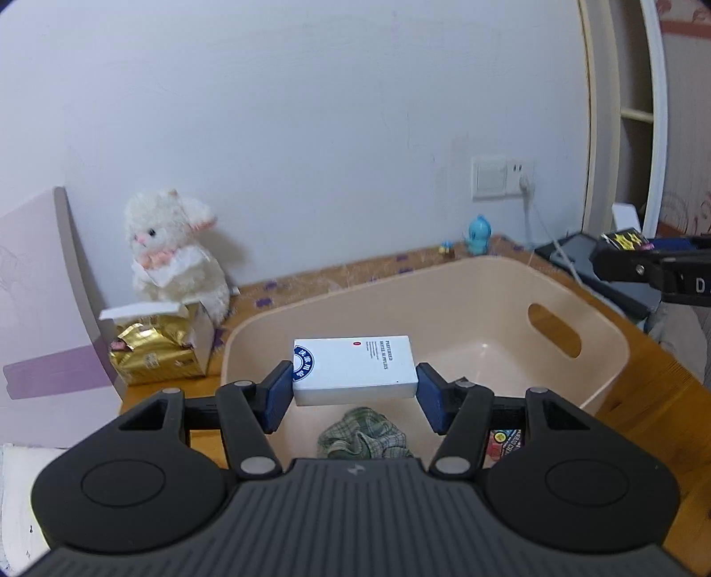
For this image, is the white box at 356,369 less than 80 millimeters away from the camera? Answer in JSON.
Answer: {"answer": false}
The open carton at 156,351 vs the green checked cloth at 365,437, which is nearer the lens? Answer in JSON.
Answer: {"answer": "green checked cloth"}
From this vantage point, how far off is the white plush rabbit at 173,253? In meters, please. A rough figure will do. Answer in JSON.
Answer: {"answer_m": 0.43}
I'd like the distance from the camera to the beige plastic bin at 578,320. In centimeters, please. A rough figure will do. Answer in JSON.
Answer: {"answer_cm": 25}
